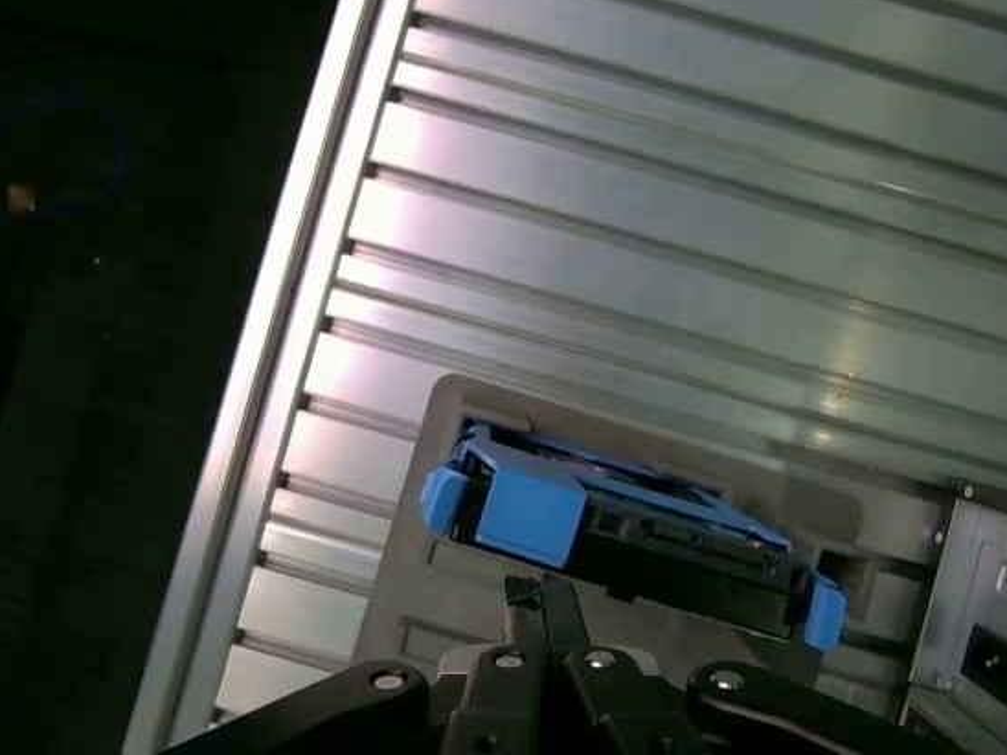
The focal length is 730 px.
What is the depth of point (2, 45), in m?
1.190
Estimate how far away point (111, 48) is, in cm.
119.1
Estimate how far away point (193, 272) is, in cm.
118.4
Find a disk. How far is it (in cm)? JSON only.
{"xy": [680, 544], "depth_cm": 20.3}
